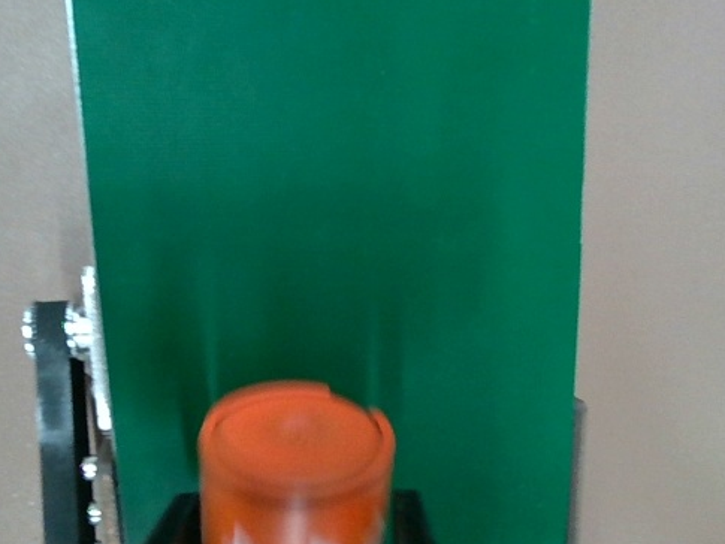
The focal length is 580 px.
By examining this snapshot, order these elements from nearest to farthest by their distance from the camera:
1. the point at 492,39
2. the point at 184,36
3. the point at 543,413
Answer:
1. the point at 184,36
2. the point at 492,39
3. the point at 543,413

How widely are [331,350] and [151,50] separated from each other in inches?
3.75

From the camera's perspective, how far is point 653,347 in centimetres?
29.4

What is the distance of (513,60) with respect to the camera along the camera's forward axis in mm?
176

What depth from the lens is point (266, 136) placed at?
0.525 ft

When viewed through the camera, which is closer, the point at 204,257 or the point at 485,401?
the point at 204,257

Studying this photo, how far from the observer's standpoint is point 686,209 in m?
0.29

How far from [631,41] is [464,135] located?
145 mm

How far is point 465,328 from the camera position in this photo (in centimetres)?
18.3

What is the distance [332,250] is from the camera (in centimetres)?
16.9

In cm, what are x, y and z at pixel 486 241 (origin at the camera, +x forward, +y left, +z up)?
(18.1, -3.8, 0.9)

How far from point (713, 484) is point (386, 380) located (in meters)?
0.24

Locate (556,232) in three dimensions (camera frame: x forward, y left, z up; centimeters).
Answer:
(18.6, -6.1, 1.2)

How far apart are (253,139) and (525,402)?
0.394 ft

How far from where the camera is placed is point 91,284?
6.03 inches

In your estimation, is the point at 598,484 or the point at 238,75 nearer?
the point at 238,75

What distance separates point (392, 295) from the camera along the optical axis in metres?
0.18
